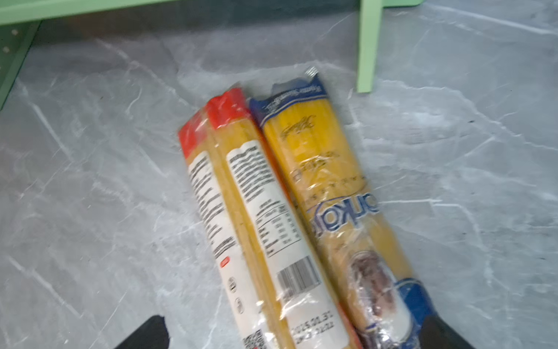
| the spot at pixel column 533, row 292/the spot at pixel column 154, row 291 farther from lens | the spot at pixel column 154, row 291 |
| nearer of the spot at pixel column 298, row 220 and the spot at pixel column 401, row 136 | the spot at pixel column 298, row 220 |
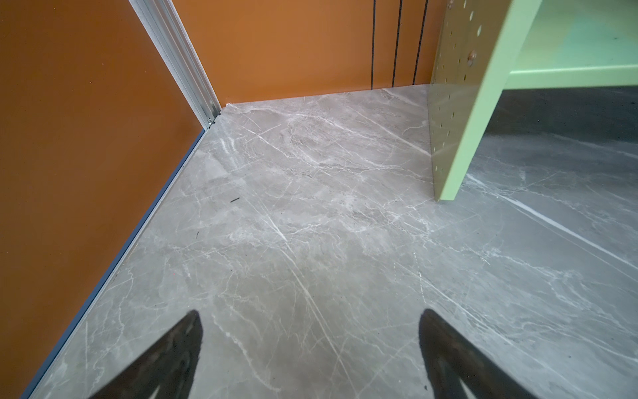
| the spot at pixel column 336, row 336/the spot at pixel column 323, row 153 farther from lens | the spot at pixel column 323, row 153 |
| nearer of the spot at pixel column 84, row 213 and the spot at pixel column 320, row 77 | the spot at pixel column 84, row 213 |
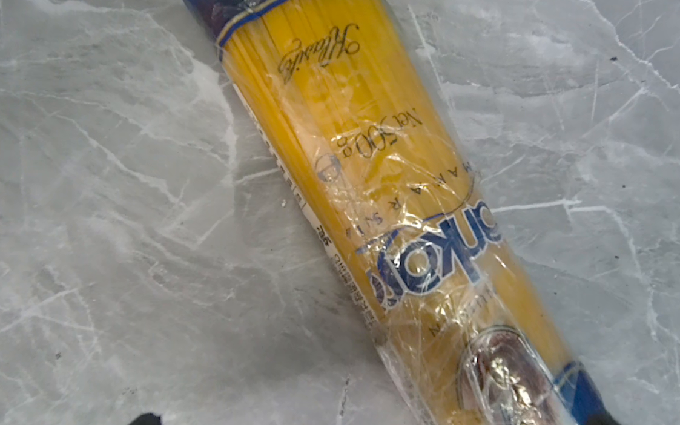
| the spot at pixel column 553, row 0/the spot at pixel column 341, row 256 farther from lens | the spot at pixel column 553, row 0 |
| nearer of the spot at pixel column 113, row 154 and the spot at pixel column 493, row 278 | the spot at pixel column 493, row 278 |
